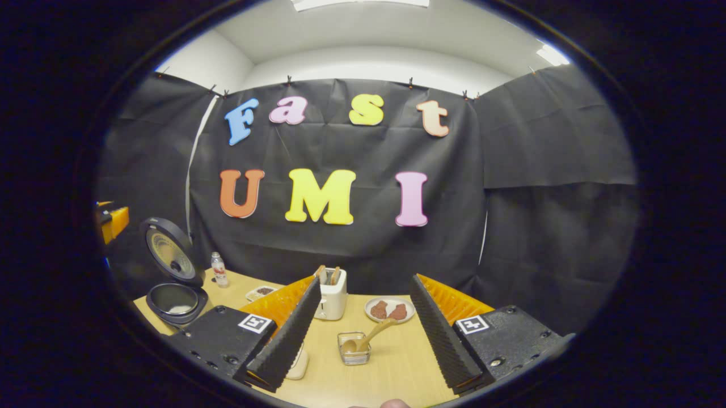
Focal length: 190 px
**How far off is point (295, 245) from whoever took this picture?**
That's 88.0 cm.

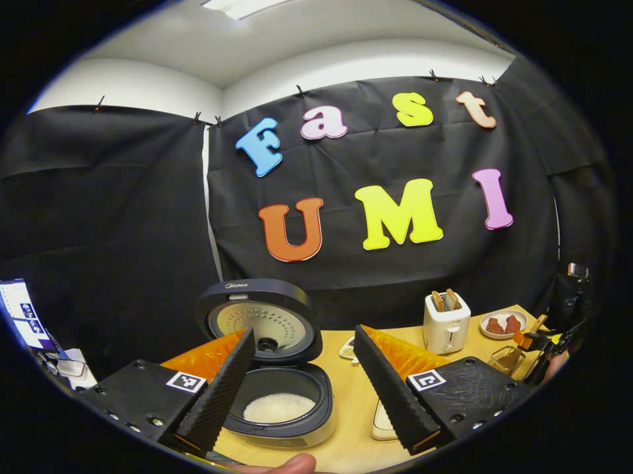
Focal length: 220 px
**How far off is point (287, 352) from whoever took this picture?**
That's 33.4 cm.

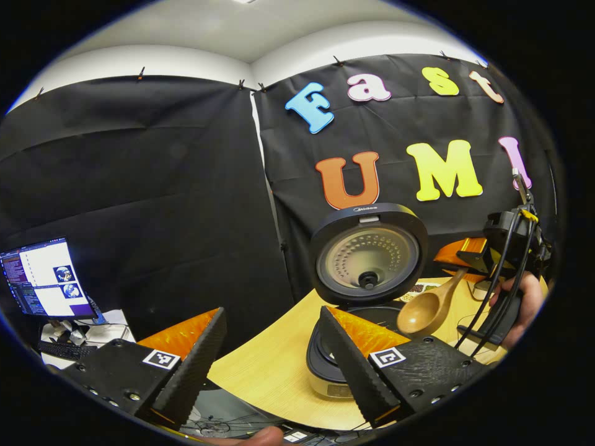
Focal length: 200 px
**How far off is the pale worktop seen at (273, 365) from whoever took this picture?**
That's 34.8 cm.

